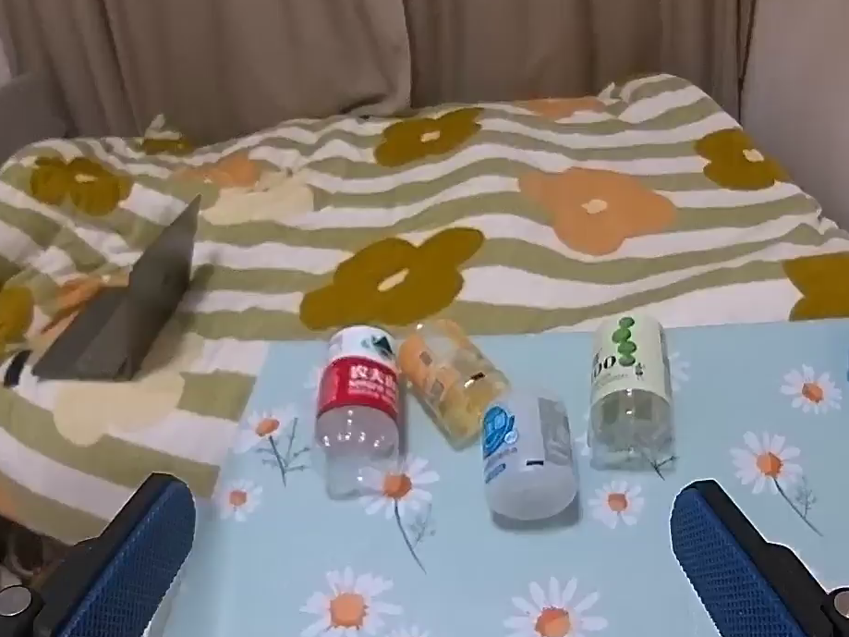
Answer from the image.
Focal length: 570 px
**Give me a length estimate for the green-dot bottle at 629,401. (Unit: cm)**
12.0 centimeters

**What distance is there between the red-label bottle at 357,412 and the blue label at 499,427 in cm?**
10.1 centimeters

